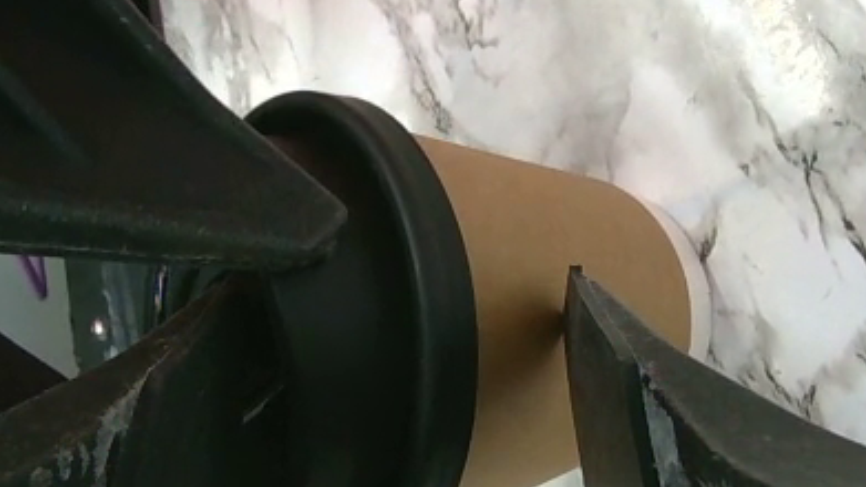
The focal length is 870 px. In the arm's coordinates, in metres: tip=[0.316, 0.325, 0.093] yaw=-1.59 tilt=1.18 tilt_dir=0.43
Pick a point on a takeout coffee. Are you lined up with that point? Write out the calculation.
Takeout coffee: at (506, 317)
Where the gripper would land, going straight down: (675, 298)
Offset right in the image ≈ 0.018 m, ignoring height (the point only appears left of the landing spot because of the viewpoint)
Offset up in the image ≈ -0.002 m
Image right, in the arm's axes = (cos(yaw), sin(yaw)) = (cos(-1.59), sin(-1.59)) = (-0.019, -1.000)
Image up, in the arm's axes = (-sin(yaw), cos(yaw)) = (1.000, -0.019)
Move = offset right * image right + offset up * image up = 0.018 * (-0.019, -1.000) + (-0.002) * (1.000, -0.019) = (-0.002, -0.018) m
Target = tip + move = (0.316, 0.325) + (-0.002, -0.018) = (0.314, 0.307) m
Length of the move = sqrt((-0.002)^2 + (-0.018)^2) = 0.018 m
Lined up (within 0.02 m)? 0.018 < 0.02, so yes
